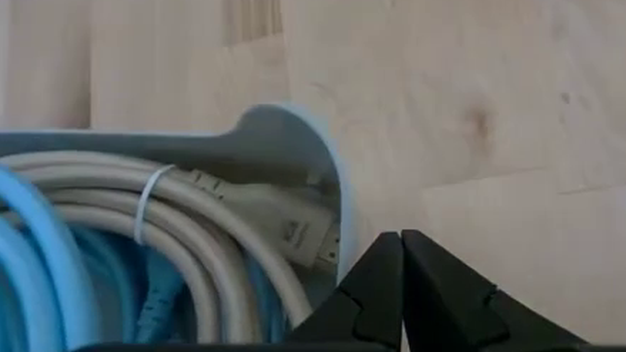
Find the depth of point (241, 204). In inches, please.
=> ~5.4 inches
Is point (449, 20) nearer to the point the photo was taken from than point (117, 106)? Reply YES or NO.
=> YES
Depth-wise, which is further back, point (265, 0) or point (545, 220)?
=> point (265, 0)
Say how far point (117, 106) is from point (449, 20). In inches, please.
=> ~5.8 inches
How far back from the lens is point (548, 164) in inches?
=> ~6.1 inches
